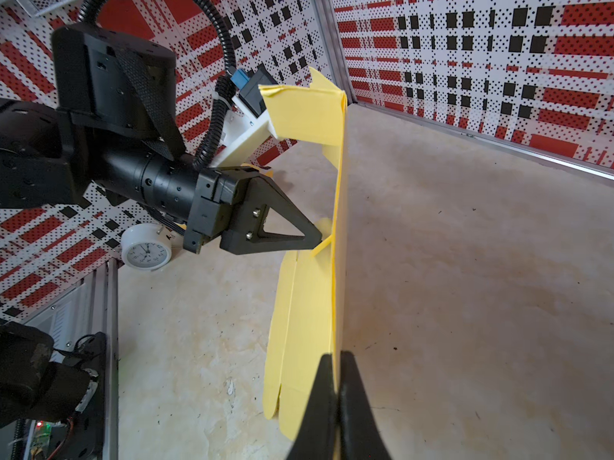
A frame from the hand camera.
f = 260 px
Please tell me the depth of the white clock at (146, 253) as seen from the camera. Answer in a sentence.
Looking through the camera, the white clock at (146, 253) is about 554 mm away.
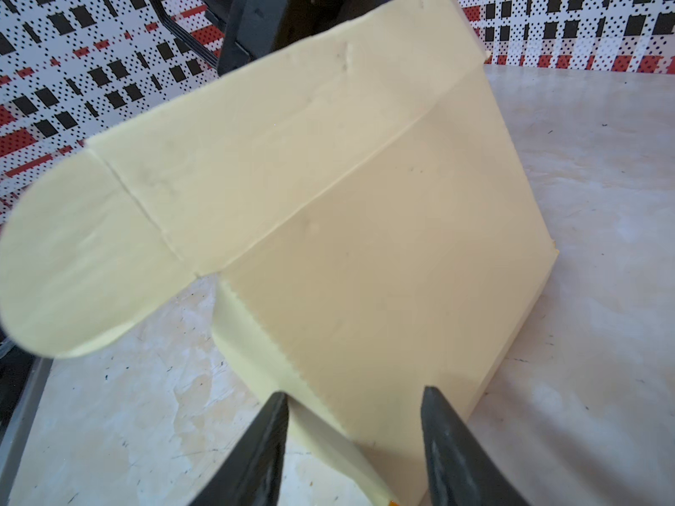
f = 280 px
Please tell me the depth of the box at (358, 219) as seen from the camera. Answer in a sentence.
Looking through the camera, the box at (358, 219) is about 98 mm away.
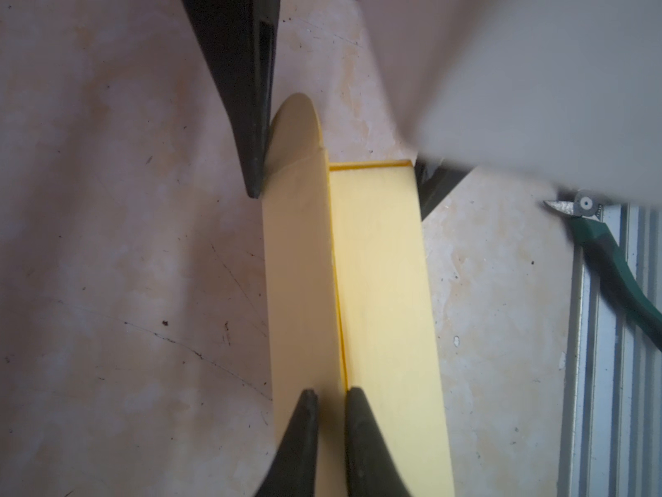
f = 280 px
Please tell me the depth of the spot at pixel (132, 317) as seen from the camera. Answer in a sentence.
Looking through the camera, the spot at pixel (132, 317) is about 194 mm away.
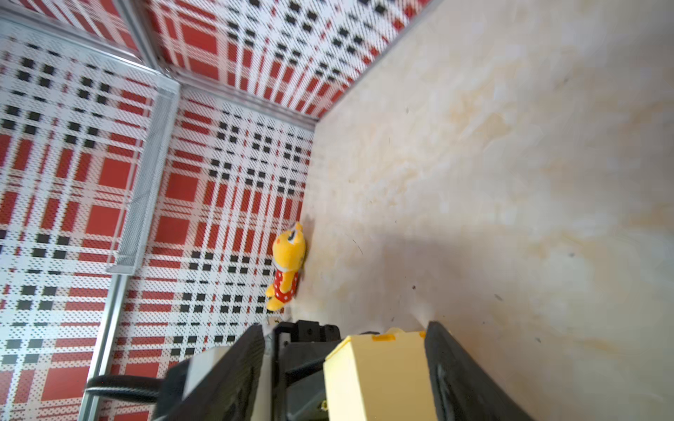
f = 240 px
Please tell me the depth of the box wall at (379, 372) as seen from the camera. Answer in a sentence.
Looking through the camera, the box wall at (379, 372) is about 149 mm away.
